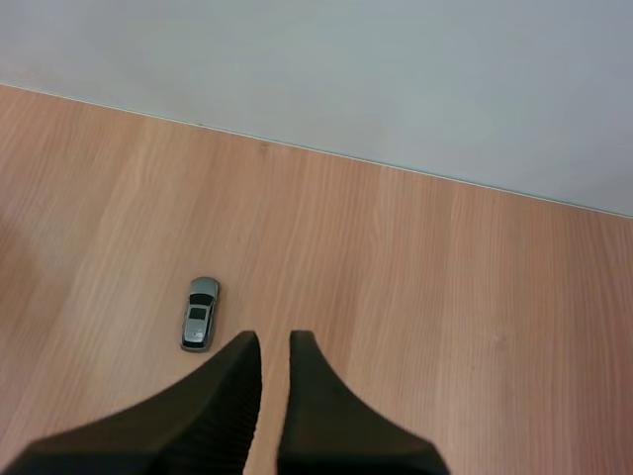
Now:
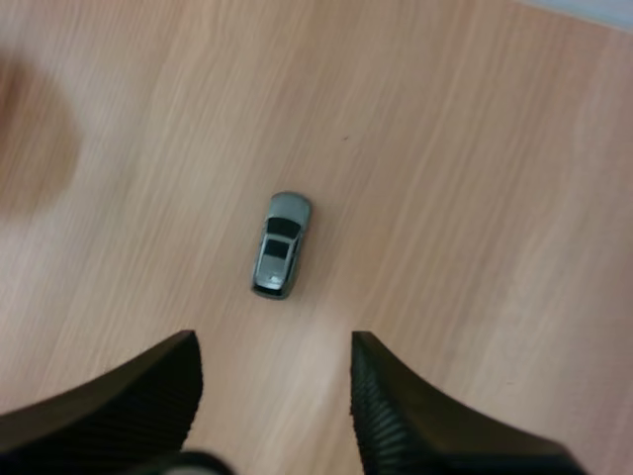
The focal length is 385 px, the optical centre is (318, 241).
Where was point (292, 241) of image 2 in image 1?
[208, 307]
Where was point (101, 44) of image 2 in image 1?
[58, 194]
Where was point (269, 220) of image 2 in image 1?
[191, 296]
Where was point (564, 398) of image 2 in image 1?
[403, 384]
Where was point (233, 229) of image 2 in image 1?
[164, 308]
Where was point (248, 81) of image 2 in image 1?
[169, 210]
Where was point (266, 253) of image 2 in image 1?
[191, 318]
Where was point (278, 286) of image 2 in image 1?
[201, 339]
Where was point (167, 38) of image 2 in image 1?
[109, 187]
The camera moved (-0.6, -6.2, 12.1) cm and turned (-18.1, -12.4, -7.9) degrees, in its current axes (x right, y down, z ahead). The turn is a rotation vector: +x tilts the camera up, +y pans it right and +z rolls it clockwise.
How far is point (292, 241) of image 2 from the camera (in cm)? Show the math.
In image 1: (208, 307)
Lens distortion: small
Without the rotation = (208, 307) rotated by (18.1, 12.4, 7.9) degrees = (295, 174)
Shift in y = 174 - 241 = -67 px
Pixels from centre = 174 - 241 = -67 px
Depth = (focal length * move down - pixels from centre * move ahead) / shift = (385 * (-6.2) - (-67) * 12.1) / (-67) = (-2387 - (-810.7)) / (-67) = -1576.3 / (-67) = 23.5 cm
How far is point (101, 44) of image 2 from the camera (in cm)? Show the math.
In image 1: (58, 194)
Lens distortion: small
Without the rotation = (58, 194) rotated by (18.1, 12.4, 7.9) degrees = (163, 44)
Shift in x = 163 - 101 = 62 px
Pixels from centre = 163 - 318 = -155 px
Depth = (focal length * move right - pixels from centre * move ahead) / shift = (385 * (-0.6) - (-155) * 12.1) / 62 = (-231 - (-1875.5)) / 62 = 1644.5 / 62 = 26.5 cm
